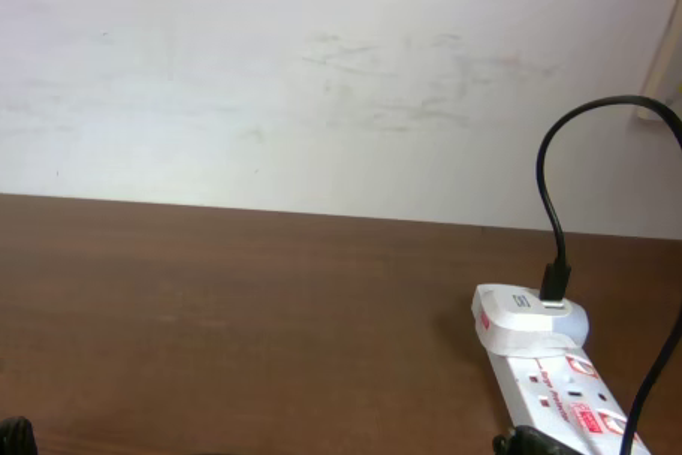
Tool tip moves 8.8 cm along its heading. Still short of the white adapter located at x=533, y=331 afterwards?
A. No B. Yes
B. Yes

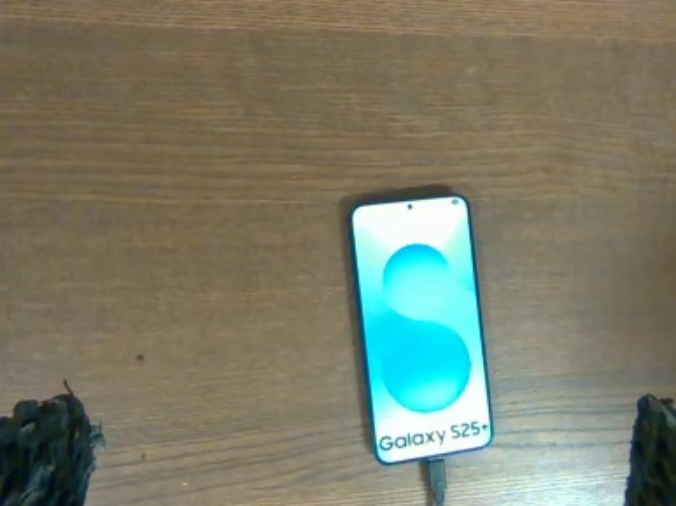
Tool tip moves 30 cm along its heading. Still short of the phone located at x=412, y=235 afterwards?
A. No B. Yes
A. No

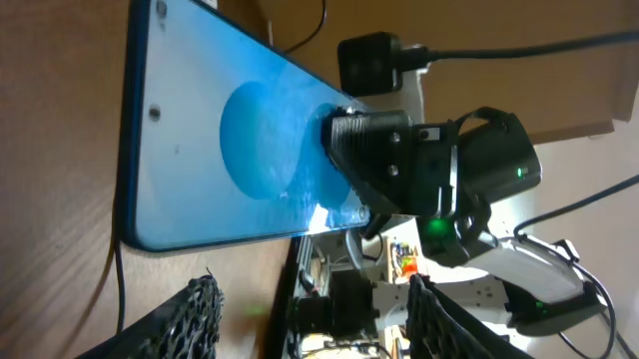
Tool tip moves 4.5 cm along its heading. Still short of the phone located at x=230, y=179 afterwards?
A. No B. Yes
A. No

